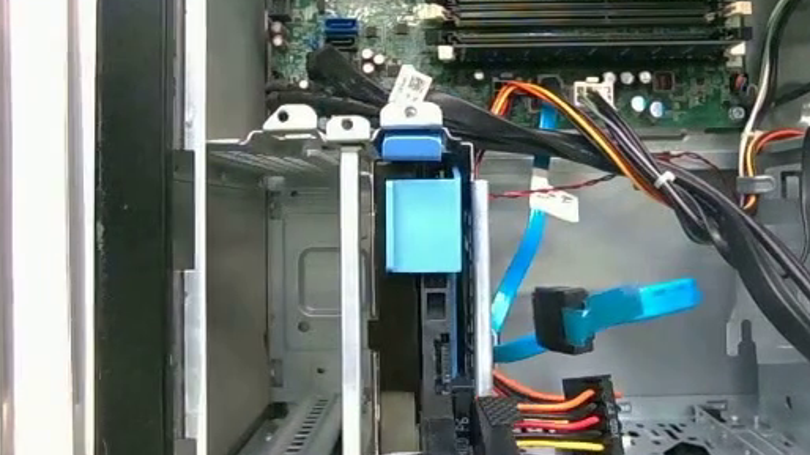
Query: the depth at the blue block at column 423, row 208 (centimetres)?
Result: Looks like 17.6 centimetres.
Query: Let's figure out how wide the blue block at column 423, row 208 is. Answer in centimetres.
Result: Around 2.1 centimetres, I'd say.
